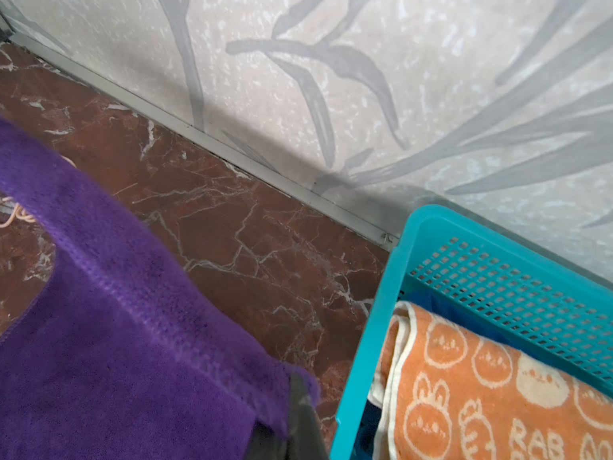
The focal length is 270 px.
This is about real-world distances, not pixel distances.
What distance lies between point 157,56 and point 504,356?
0.517m

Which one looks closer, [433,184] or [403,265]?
[403,265]

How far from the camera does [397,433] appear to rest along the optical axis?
244mm

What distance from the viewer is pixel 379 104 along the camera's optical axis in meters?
0.264

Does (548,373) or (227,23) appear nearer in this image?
(227,23)

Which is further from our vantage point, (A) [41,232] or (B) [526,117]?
(A) [41,232]

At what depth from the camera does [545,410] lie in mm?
292

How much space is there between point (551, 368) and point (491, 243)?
151 mm

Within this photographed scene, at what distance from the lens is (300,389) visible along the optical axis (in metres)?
0.082

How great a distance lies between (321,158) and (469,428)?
0.307 metres

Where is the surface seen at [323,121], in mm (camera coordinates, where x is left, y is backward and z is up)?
(-17, -305, 114)

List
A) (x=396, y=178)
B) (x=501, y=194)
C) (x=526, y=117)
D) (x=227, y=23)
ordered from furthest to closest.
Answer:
(x=396, y=178), (x=501, y=194), (x=227, y=23), (x=526, y=117)

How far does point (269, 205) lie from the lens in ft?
1.182

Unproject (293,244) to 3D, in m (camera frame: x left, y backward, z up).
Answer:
(0.019, -0.345, -0.018)

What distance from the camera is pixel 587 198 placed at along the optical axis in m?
0.255

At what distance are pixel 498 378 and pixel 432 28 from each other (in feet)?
1.004

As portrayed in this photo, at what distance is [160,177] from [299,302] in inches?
9.46

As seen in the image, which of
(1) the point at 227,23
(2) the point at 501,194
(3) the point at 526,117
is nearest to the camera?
(3) the point at 526,117

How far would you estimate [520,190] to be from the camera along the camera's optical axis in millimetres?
274

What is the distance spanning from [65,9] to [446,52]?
47.3 cm

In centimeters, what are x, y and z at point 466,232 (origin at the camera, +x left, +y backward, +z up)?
(-15.0, -27.2, -0.2)

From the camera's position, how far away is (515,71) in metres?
0.205

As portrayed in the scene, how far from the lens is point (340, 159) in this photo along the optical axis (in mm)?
337
